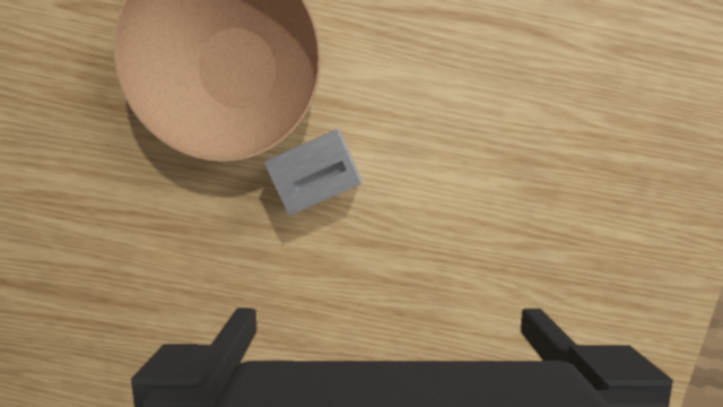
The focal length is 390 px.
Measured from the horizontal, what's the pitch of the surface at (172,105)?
41 deg.
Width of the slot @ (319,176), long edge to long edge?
0.4 inches.
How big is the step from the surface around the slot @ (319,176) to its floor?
0.5 inches.
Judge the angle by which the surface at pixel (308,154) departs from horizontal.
0 deg.
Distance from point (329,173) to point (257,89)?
4.5 inches.
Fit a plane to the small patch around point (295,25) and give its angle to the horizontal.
44 deg.
